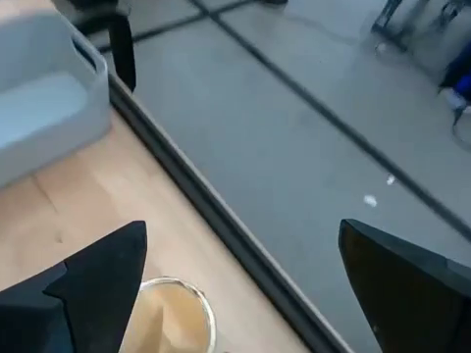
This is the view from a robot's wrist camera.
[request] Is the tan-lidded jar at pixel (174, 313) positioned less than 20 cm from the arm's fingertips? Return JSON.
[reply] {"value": true}
